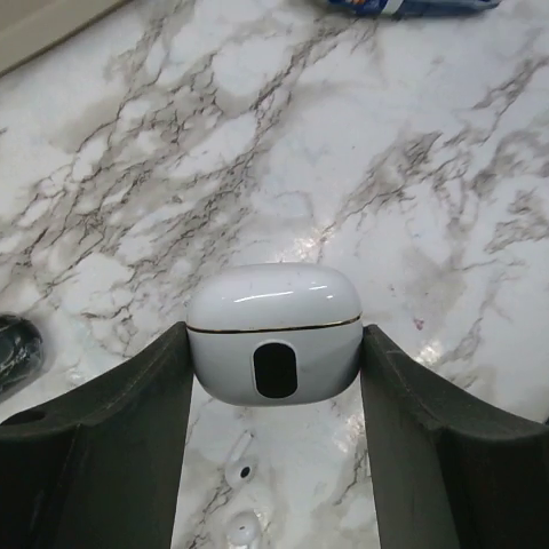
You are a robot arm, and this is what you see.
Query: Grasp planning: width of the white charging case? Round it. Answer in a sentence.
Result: Side to side, the width of the white charging case is about 2 in.
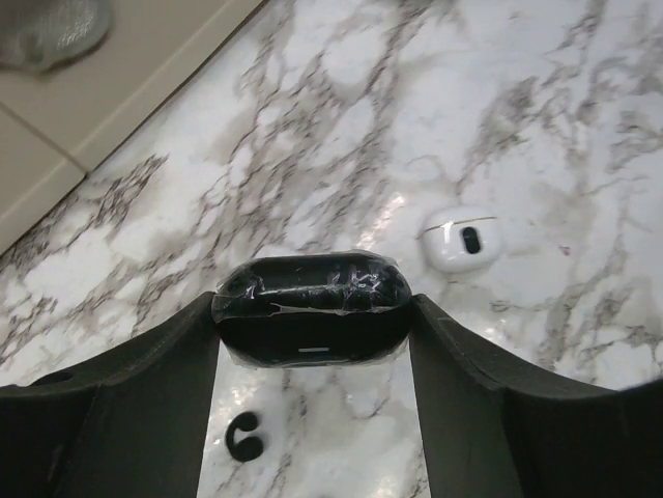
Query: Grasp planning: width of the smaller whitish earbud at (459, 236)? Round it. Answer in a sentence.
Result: Side to side, the width of the smaller whitish earbud at (459, 236) is about 2 in.
